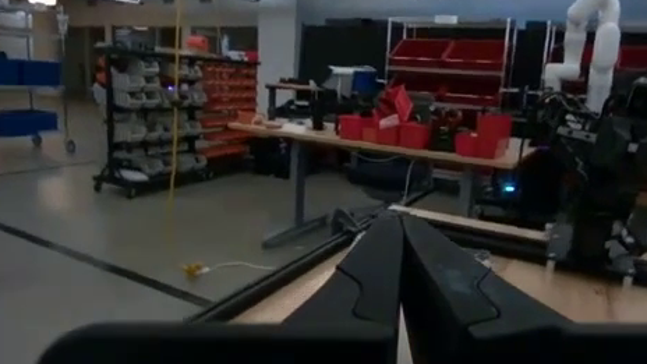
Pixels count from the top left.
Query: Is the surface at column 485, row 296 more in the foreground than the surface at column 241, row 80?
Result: yep
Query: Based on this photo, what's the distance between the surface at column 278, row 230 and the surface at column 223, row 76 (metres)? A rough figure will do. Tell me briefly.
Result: Just about 2.2 meters.
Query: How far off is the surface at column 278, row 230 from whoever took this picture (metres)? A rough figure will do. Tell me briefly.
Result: The surface at column 278, row 230 sits about 3.2 meters away.
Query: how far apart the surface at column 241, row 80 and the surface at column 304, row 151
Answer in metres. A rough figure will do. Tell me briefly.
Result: Close to 2.0 meters.
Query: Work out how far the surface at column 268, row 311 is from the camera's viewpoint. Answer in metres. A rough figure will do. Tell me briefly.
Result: It's roughly 0.6 meters from the lens.
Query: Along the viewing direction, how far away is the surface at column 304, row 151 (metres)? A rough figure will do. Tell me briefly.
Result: Roughly 3.3 meters from the viewpoint.
